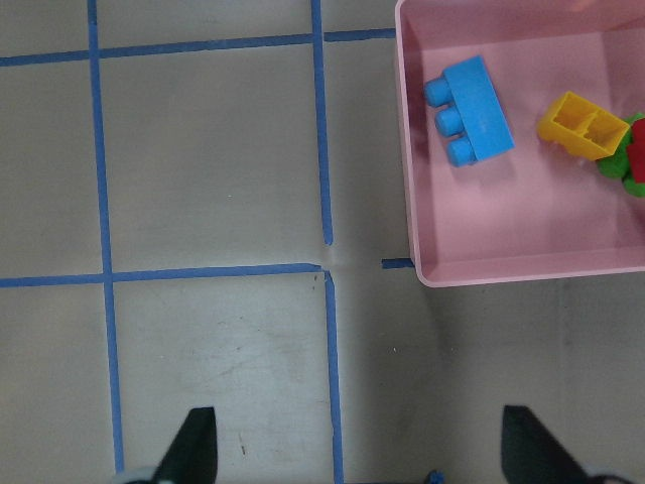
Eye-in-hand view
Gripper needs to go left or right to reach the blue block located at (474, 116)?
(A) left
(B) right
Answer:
B
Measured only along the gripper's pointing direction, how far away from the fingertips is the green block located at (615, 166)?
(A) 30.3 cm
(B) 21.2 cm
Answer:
A
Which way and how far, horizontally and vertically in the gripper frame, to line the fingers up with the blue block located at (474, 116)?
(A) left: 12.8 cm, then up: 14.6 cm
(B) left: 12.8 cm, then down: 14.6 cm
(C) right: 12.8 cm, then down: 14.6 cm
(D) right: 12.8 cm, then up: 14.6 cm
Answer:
D
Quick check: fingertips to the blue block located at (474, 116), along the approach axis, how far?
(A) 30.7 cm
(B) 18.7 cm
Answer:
A
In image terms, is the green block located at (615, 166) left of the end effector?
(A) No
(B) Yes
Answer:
A
